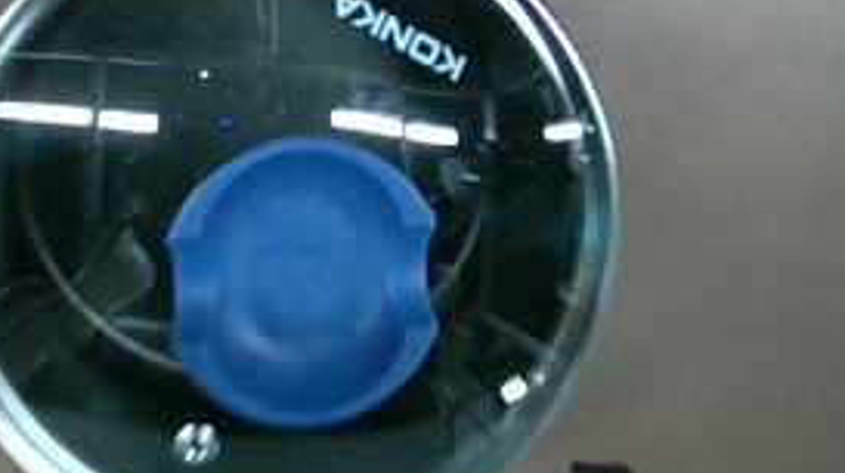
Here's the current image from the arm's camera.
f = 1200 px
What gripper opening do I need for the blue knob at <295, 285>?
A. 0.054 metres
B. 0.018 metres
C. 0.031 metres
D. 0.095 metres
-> A
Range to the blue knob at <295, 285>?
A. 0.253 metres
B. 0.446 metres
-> A
